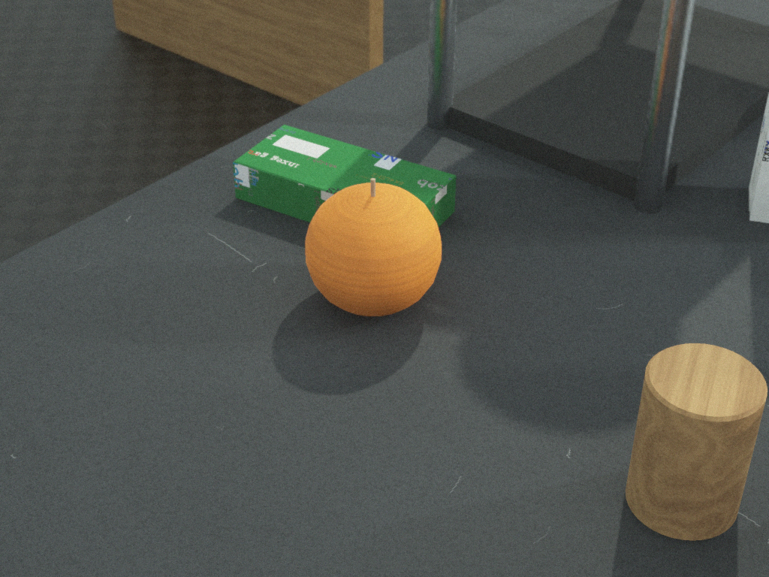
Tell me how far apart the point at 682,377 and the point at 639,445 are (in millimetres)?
38

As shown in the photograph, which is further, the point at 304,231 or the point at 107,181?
the point at 107,181

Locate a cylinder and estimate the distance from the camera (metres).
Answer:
[694,440], 0.505 metres

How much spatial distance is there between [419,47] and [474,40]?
46mm

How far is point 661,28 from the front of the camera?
0.692 meters

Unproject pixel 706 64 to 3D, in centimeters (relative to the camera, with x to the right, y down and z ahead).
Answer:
(23.6, -16.4, 89.2)

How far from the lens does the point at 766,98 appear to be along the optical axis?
2.811 ft

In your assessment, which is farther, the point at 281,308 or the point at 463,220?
the point at 463,220

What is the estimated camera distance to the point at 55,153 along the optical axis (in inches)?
92.60

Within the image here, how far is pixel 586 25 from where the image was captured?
3.111 ft

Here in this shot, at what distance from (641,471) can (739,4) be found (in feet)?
2.009

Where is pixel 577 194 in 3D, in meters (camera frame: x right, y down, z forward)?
(0.124, -0.060, 0.777)

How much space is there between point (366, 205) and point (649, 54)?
363 millimetres

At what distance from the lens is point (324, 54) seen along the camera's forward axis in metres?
2.394

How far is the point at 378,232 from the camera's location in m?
0.629

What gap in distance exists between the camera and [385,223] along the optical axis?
0.632m

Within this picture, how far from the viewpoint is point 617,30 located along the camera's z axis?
0.941 metres

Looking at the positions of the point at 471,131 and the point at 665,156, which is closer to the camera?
the point at 665,156
